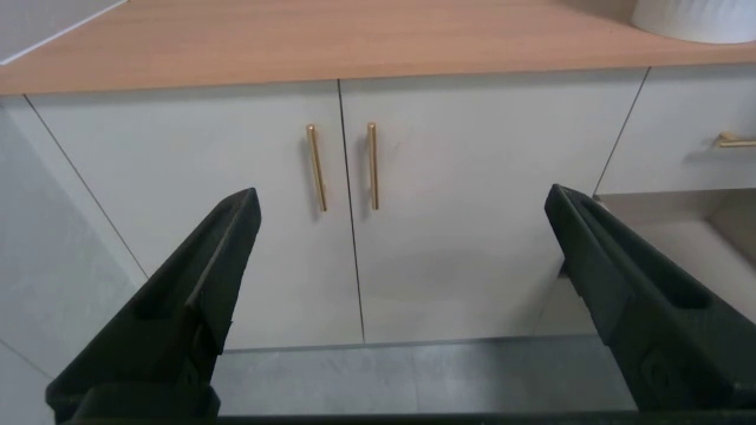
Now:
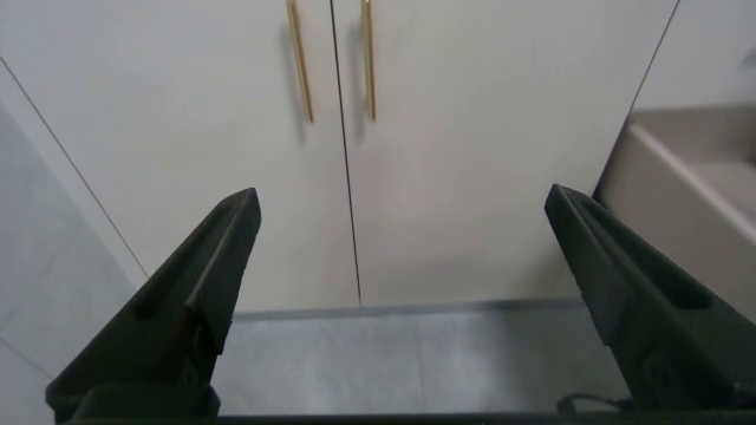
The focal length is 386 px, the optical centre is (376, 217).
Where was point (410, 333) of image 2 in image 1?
[408, 362]
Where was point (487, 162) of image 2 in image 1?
[474, 232]
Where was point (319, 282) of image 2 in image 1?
[328, 323]
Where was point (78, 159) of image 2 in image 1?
[127, 236]
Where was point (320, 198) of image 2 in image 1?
[330, 261]
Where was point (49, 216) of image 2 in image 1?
[102, 283]
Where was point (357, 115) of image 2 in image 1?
[362, 200]
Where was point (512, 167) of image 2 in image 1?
[495, 236]
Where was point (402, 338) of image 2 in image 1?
[401, 366]
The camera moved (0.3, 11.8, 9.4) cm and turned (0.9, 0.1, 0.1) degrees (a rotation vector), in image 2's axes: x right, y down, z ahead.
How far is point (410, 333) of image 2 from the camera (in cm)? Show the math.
In image 1: (408, 362)
Lens distortion: small
Without the rotation = (408, 362) rotated by (-0.9, -0.1, -0.1) degrees = (408, 369)
Shift in y = 369 - 333 = 36 px
Pixels from centre = 369 - 217 = 152 px
Depth = (focal length * move down - pixels from centre * move ahead) / shift = (386 * 11.8 - 152 * 9.4) / 36 = (4554.8 - 1428.8) / 36 = 3126 / 36 = 86.8 cm
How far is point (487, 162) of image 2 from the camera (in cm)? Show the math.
In image 1: (474, 232)
Lens distortion: small
Without the rotation = (474, 232) rotated by (-0.9, -0.1, -0.1) degrees = (473, 238)
Shift in y = 238 - 162 = 76 px
Pixels from centre = 238 - 217 = 21 px
Depth = (focal length * move down - pixels from centre * move ahead) / shift = (386 * 11.8 - 21 * 9.4) / 76 = (4554.8 - 197.4) / 76 = 4357.4 / 76 = 57.3 cm
